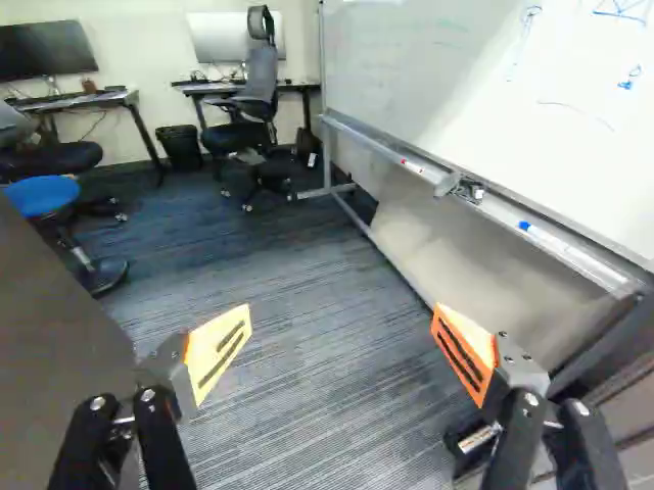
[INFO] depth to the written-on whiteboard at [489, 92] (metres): 0.65
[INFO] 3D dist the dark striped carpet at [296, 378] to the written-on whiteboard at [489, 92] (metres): 1.16
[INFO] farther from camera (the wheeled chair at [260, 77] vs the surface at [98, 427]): wheeled chair at [260, 77]
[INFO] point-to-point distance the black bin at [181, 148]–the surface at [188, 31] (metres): 1.03
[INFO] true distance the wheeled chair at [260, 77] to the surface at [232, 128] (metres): 0.42
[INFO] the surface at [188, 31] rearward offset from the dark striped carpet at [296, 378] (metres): 1.17
